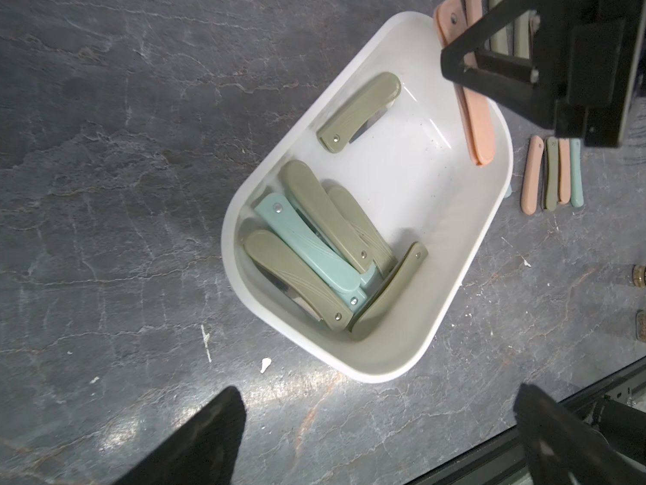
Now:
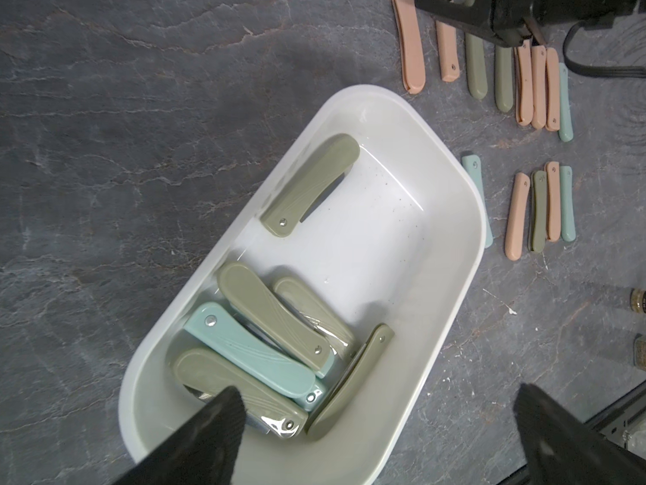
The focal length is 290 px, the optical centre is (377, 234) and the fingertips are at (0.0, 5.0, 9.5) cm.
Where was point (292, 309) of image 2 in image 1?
[343, 215]
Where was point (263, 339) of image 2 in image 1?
[319, 234]
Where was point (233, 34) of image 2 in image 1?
out of view
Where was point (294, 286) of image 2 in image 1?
[345, 195]
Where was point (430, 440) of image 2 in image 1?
[453, 369]
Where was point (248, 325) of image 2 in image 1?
[307, 220]
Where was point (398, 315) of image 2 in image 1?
[430, 241]
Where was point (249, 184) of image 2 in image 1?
[308, 103]
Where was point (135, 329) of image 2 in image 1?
[210, 211]
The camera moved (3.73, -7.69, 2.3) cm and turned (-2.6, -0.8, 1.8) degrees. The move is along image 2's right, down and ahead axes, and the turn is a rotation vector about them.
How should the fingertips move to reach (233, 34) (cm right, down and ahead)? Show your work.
Same point in image 1: out of view, so can't triangulate
Depth by eye ≈ 21.0 cm
Right of the camera ≈ -10.4 cm
Down from the camera ≈ -13.6 cm
Offset = (right, down, depth) − fingertips = (-10.4, -13.6, 21.0) − (0.0, 5.0, 9.5) = (-10.4, -18.6, 11.5) cm
If I closed now, would that point be between the fingertips? no
